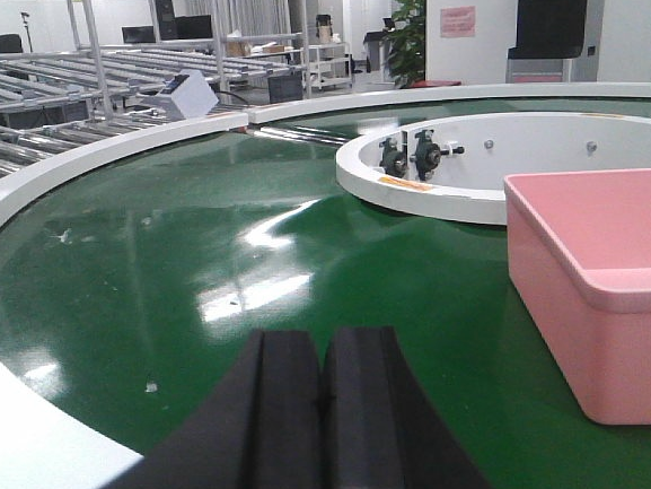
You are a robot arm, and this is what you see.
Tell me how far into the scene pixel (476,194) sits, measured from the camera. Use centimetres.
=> 66.8
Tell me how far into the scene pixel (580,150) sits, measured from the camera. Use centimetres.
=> 111.2
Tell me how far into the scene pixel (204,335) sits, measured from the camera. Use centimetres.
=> 47.5
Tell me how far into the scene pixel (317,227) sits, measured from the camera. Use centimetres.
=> 70.0
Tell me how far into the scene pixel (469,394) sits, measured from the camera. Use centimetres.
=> 38.2
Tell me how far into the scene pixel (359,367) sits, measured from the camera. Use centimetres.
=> 10.3
